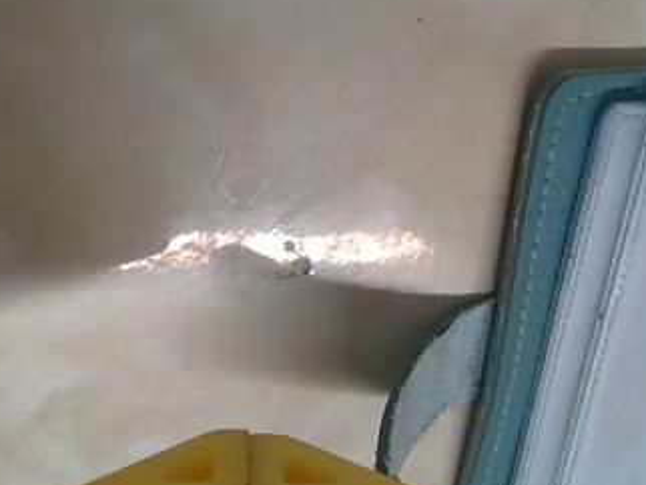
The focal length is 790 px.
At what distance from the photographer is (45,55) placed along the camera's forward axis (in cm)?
9.6

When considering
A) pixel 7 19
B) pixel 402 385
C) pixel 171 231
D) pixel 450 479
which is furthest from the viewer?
pixel 450 479

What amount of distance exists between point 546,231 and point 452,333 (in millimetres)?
23

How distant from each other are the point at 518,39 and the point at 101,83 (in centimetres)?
6.4

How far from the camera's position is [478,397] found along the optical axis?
0.152 m

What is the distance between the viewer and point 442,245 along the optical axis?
0.442 ft

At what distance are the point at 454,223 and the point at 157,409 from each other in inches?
2.26

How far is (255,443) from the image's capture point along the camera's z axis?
3.49 inches

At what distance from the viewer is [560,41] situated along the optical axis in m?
0.125

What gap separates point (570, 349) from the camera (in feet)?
0.478

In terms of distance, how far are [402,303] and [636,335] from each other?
0.046 m

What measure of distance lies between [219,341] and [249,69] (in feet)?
0.146

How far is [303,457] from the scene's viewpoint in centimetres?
8.6

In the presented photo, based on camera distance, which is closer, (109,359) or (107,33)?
(107,33)

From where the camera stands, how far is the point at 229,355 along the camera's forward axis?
12.8 centimetres

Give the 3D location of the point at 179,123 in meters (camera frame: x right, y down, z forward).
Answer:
(-0.020, -0.016, 0.107)

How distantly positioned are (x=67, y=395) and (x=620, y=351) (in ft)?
0.321

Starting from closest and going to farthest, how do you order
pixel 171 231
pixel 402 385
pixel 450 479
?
1. pixel 171 231
2. pixel 402 385
3. pixel 450 479

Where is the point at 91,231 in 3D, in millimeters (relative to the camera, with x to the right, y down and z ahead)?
(-33, -2, 109)

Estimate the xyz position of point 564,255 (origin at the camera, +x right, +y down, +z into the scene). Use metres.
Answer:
(0.040, 0.002, 0.138)

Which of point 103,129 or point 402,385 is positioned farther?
point 402,385

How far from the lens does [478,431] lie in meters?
0.152

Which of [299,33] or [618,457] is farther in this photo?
[618,457]
